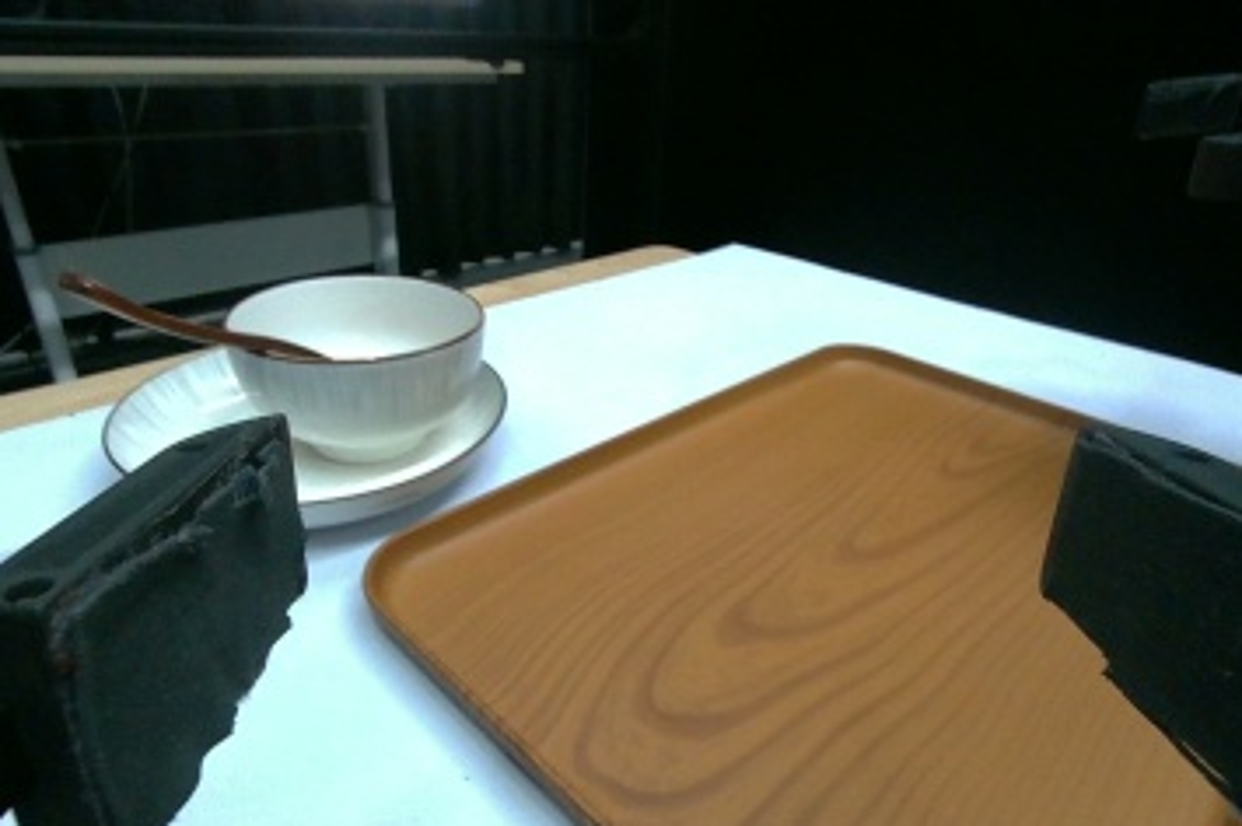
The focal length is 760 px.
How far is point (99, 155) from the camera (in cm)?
166.1
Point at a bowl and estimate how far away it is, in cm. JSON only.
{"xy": [362, 404], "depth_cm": 31.4}
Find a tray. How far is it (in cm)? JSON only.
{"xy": [732, 621], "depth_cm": 28.0}
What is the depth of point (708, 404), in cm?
42.4
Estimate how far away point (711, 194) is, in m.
1.670
